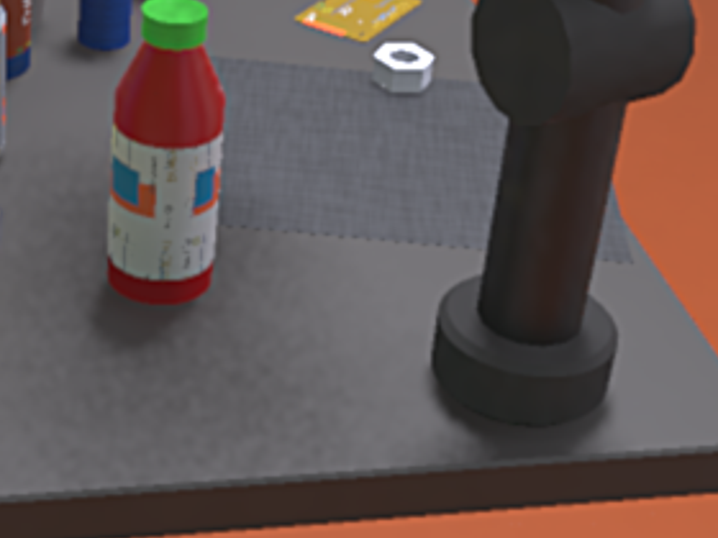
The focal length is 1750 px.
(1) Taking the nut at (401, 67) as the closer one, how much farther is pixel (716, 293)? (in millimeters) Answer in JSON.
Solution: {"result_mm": 1598}
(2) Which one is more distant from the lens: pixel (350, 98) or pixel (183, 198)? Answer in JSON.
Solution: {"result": "pixel (350, 98)"}
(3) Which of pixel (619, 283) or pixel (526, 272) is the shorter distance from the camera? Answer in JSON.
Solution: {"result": "pixel (526, 272)"}
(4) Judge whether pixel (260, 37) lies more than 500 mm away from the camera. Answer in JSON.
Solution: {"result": true}
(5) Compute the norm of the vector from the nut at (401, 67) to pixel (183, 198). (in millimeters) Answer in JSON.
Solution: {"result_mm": 281}
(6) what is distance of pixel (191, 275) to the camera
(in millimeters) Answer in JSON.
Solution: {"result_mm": 852}
